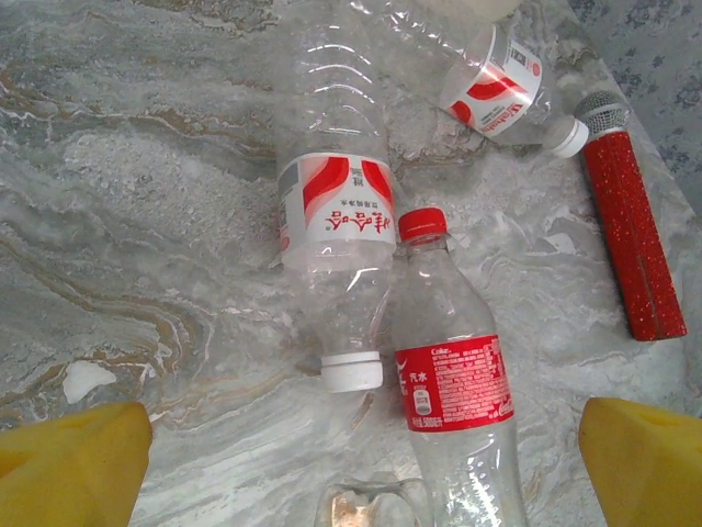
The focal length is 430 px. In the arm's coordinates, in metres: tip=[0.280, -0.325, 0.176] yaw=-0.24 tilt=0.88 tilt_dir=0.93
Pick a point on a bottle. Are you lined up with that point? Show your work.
Bottle: pixel (459, 411)
Spot straight below the gripper: (235, 419)
Offset right in the picture ≈ 0.105 m
Offset up in the picture ≈ 0.005 m
Picture right, in the arm's axes = (cos(yaw), sin(yaw)) = (cos(-0.24), sin(-0.24)) = (0.971, -0.238)
Picture up, in the arm's axes = (-sin(yaw), cos(yaw)) = (0.238, 0.971)
Move = offset right × picture right + offset up × picture up = 0.105 × (0.971, -0.238) + 0.005 × (0.238, 0.971) = (0.103, -0.020) m
New position = tip + move = (0.280, -0.325) + (0.103, -0.020) = (0.383, -0.345) m
Distance to move = √(0.103² + (-0.020)²) = 0.105 m
Lined up (within 0.02 m)? 0.105 ≥ 0.02, so no
